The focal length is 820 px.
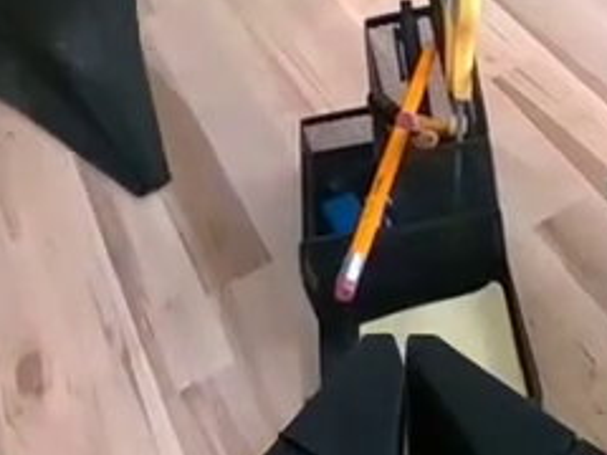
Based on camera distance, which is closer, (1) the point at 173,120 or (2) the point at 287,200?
(2) the point at 287,200

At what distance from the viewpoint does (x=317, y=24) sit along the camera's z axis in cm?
59.1

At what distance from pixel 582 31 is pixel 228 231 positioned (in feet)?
0.855

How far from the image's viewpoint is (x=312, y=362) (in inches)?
16.83

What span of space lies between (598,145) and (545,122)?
0.117 ft

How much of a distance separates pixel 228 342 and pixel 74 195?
6.61 inches

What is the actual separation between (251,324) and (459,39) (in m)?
0.187

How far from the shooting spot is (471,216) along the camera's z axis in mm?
394

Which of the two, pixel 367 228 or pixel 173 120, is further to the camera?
pixel 173 120

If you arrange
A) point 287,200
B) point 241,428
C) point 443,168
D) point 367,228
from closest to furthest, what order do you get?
1. point 367,228
2. point 443,168
3. point 241,428
4. point 287,200

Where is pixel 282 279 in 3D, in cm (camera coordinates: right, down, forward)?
(-1.2, 2.9, 46.5)

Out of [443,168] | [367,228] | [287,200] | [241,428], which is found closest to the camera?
[367,228]

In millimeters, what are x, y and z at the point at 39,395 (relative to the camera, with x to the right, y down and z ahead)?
(-145, 93, 457)

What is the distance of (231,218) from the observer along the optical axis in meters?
0.500

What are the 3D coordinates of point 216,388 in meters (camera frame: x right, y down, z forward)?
(-0.045, 0.084, 0.432)

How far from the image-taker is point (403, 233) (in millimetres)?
403

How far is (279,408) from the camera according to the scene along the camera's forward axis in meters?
0.417

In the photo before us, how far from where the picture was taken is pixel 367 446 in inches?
2.87

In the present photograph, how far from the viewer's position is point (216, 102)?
1.858ft

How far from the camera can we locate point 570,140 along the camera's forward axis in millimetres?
474

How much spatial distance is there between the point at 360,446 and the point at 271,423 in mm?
349

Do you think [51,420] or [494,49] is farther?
[494,49]

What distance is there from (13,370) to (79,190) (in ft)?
0.429
